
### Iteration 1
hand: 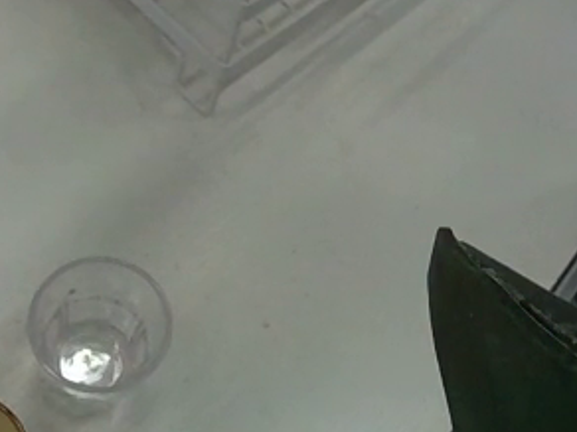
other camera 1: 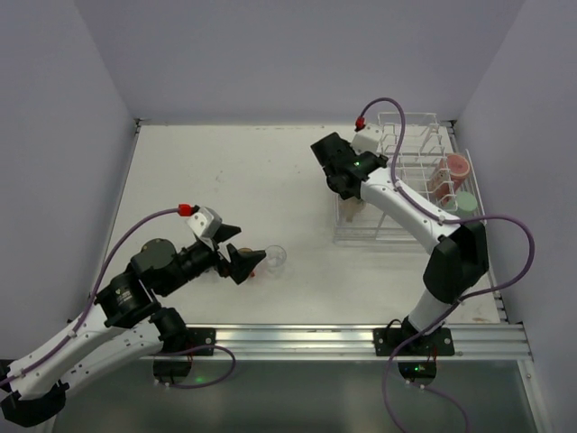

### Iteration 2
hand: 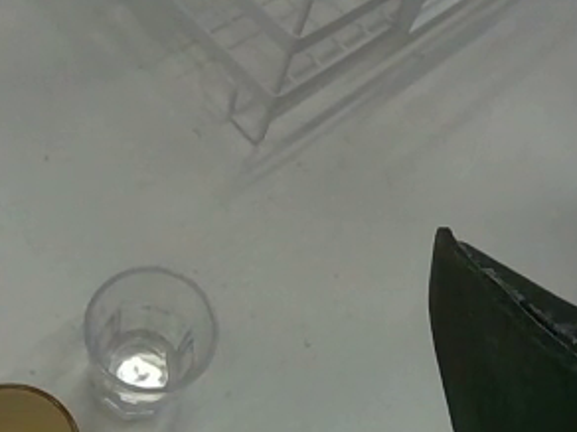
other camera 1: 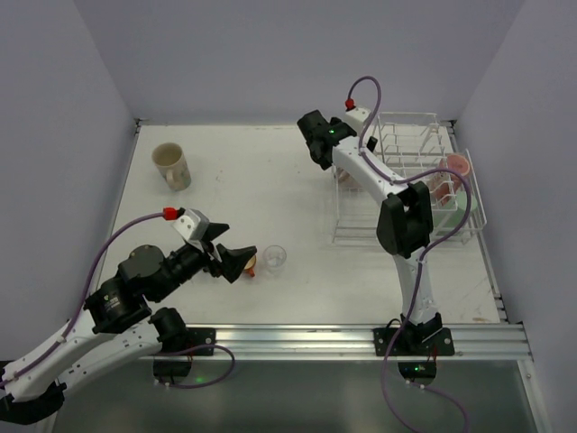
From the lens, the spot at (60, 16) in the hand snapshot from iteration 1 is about 501 mm away.
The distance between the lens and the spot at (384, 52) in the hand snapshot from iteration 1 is 570 mm.
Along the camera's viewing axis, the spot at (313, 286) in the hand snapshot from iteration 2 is 478 mm out.
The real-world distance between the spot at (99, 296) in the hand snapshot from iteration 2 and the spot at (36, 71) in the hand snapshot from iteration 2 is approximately 210 mm.
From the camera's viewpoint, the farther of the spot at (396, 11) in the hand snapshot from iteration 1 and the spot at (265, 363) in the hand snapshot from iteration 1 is the spot at (396, 11) in the hand snapshot from iteration 1.
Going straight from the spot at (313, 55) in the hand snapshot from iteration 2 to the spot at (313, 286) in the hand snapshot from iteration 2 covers 190 mm.
